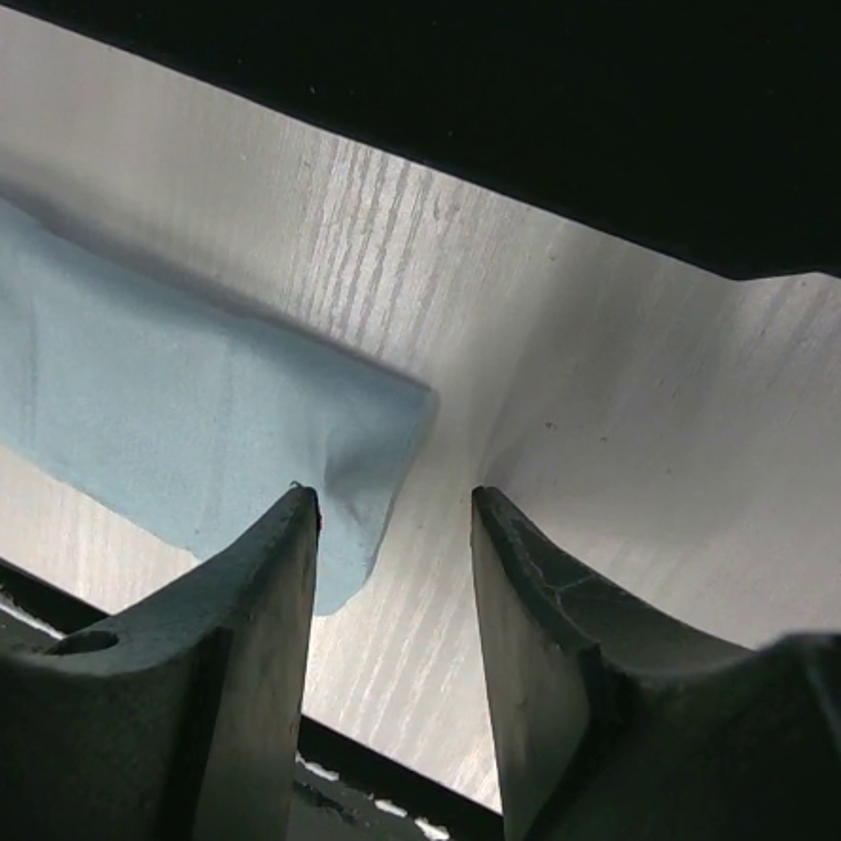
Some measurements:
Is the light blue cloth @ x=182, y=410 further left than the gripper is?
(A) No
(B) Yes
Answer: (B) Yes
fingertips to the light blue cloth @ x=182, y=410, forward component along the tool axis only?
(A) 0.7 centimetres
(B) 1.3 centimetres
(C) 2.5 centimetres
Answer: (C) 2.5 centimetres
